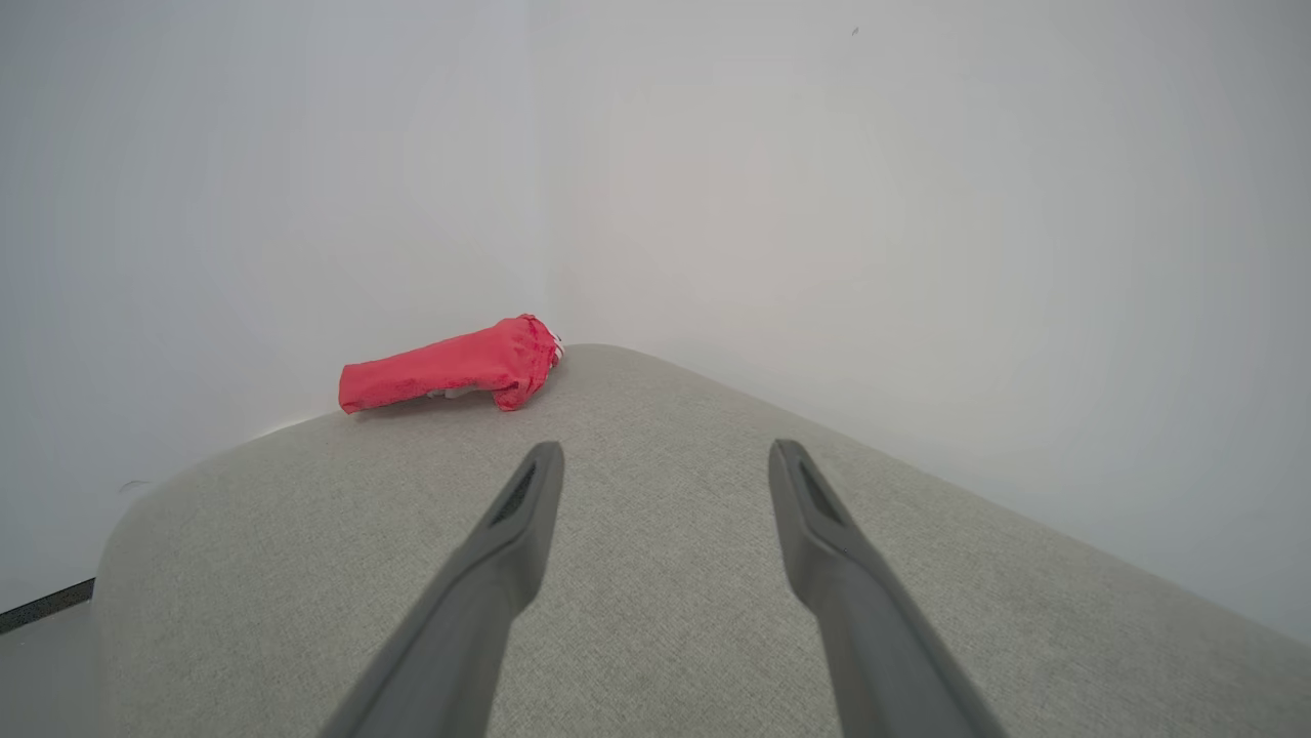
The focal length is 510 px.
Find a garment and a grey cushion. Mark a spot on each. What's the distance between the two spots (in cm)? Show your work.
Garment: pixel (498, 360), depth ≈ 46.8 cm
Grey cushion: pixel (275, 557), depth ≈ 31.6 cm
Gap across the image ≈ 16.9 cm
Depth gap = 46.8 − 31.6 = 15.2 cm
Distance = √(gap across the image² + depth gap²) = √(16.9² + 15.2²) = 22.7 cm
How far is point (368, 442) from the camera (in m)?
0.427
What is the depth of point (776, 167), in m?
0.573
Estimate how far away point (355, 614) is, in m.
0.274
